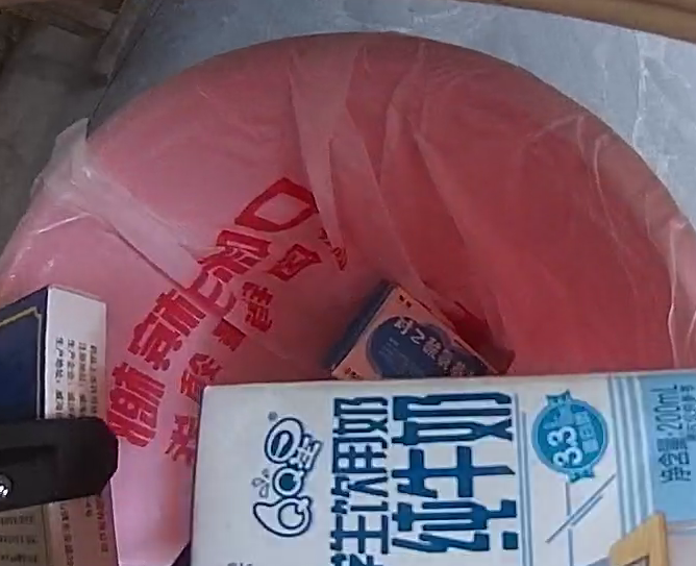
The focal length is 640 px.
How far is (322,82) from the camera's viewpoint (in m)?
0.207

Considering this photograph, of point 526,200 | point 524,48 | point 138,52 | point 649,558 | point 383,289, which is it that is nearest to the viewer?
point 649,558

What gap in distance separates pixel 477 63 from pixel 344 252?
14.2 cm

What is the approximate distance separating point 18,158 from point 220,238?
496 millimetres

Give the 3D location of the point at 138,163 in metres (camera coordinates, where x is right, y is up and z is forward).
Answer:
(-0.079, 0.045, 0.227)

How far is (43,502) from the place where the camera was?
0.398 feet

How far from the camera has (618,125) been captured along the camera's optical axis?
451 mm

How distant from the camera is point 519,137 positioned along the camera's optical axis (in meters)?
0.183

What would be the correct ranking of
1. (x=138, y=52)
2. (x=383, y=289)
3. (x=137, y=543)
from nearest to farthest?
(x=137, y=543) < (x=383, y=289) < (x=138, y=52)

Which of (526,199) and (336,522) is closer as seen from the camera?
(336,522)

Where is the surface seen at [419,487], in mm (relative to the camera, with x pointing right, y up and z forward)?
(10, -30, 89)

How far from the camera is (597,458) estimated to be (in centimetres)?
8.6

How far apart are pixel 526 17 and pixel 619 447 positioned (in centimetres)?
50.5

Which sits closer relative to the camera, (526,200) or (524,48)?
(526,200)

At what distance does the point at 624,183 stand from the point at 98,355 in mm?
146

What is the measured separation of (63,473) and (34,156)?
23.78 inches

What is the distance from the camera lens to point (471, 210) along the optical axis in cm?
23.8

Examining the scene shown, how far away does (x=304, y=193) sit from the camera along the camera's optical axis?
272mm

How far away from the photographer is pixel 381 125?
0.219 metres

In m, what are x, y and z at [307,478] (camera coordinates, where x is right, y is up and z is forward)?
(-0.007, -0.029, 0.093)

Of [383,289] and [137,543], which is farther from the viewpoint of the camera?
[383,289]

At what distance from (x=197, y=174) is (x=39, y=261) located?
0.070 meters

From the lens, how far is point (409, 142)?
22.1 centimetres
